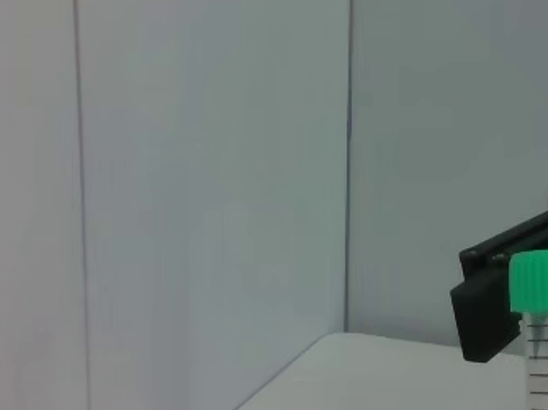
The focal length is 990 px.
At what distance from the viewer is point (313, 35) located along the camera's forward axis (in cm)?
77.7

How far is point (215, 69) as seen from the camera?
639mm

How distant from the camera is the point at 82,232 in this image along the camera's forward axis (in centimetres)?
53.3

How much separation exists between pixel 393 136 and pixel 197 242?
0.273 meters

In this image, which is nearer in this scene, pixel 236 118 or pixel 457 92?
pixel 236 118

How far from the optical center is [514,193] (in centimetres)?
82.6

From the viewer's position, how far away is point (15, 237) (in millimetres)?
485

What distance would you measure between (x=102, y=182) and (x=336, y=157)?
0.343m

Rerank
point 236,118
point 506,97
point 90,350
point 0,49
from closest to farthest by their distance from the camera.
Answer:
point 0,49
point 90,350
point 236,118
point 506,97

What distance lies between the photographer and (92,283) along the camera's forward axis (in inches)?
21.48

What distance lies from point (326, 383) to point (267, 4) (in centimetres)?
29.7

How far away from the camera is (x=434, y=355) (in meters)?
0.845

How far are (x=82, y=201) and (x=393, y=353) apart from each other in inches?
15.69

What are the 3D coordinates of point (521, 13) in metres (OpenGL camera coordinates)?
(0.199, 0.155, -0.793)

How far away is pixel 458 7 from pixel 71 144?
0.412 meters

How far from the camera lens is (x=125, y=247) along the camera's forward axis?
0.570 m

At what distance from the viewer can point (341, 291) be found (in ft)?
2.943

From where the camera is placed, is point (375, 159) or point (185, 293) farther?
point (375, 159)

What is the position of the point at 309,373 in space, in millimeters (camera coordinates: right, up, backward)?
(29, -136, -804)

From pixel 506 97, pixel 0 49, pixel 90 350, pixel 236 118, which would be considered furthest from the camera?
pixel 506 97

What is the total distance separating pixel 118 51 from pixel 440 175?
15.12 inches

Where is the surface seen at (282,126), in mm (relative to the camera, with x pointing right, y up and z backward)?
(6, 59, -743)

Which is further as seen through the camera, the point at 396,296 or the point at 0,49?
the point at 396,296
